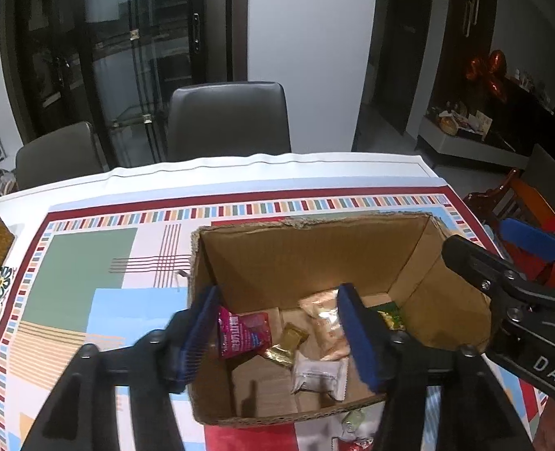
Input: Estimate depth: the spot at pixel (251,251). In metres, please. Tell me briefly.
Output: From where the picture was taken, the spot at pixel (251,251) is about 0.219 m away.
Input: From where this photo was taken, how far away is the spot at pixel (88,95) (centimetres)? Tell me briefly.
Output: Measured from the camera, the spot at pixel (88,95) is 100.1 cm away.
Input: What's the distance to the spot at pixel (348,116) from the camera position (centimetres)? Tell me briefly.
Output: From the viewpoint of this photo, the spot at pixel (348,116) is 123.4 cm away.
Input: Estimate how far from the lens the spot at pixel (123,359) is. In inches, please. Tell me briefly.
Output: The camera is separated from the spot at pixel (123,359) by 2.6 in.
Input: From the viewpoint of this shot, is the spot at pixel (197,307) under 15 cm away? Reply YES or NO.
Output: YES.
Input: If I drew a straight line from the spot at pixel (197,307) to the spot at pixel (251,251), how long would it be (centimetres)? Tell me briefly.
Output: The distance from the spot at pixel (197,307) to the spot at pixel (251,251) is 11.8 cm.
